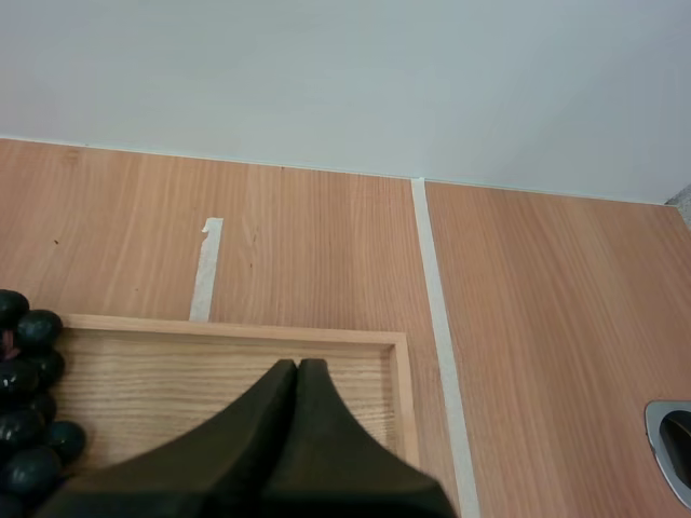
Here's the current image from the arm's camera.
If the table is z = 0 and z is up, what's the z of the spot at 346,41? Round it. 11 cm
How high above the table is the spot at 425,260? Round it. 0 cm
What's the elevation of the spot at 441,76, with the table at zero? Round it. 10 cm
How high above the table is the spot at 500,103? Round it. 8 cm
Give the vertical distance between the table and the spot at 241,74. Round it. 8 cm
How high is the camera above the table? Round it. 26 cm
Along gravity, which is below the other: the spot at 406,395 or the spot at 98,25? The spot at 406,395
